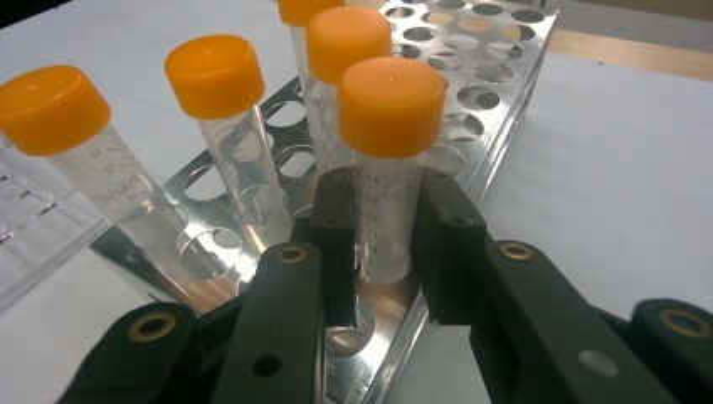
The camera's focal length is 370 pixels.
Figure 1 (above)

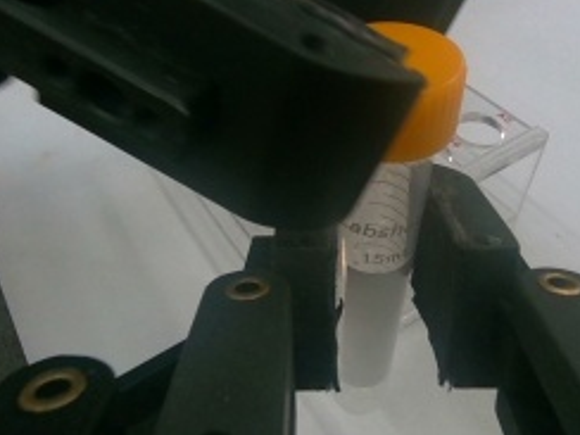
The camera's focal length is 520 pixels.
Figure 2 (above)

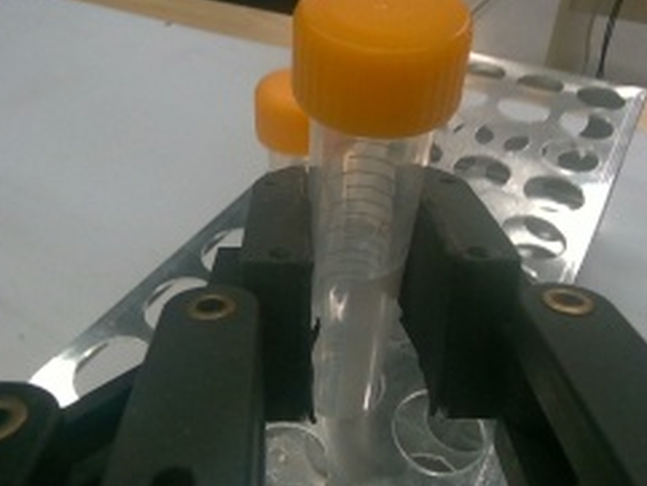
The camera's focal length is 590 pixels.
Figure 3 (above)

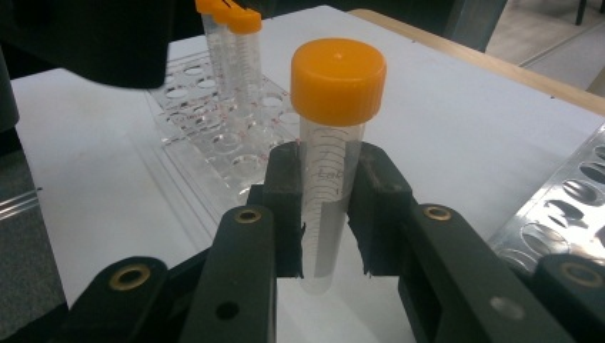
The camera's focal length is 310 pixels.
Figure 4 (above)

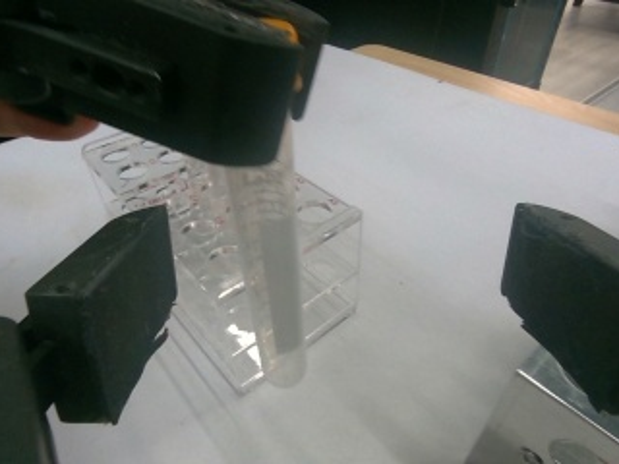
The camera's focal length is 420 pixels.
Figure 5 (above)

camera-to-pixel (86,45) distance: 6.5 centimetres
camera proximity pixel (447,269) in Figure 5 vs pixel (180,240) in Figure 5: pixel (180,240) in Figure 5
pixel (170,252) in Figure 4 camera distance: 20.9 centimetres
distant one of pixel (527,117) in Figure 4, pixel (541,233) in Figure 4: pixel (527,117) in Figure 4
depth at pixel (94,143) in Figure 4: 28.4 centimetres
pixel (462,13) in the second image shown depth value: 36.3 centimetres
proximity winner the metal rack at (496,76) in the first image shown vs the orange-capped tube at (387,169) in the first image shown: the orange-capped tube
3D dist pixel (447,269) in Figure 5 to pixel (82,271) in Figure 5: 23.3 centimetres
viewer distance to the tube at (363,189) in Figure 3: 7.6 centimetres
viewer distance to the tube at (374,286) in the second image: 9.4 centimetres
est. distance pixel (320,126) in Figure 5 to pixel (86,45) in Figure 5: 35.8 centimetres
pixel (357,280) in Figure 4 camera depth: 19.8 centimetres
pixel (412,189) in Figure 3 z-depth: 7.8 centimetres
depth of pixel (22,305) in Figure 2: 22.0 centimetres
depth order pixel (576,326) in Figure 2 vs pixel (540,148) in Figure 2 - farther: pixel (540,148) in Figure 2
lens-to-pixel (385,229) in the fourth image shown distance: 7.9 centimetres
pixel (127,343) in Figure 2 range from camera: 20.4 centimetres
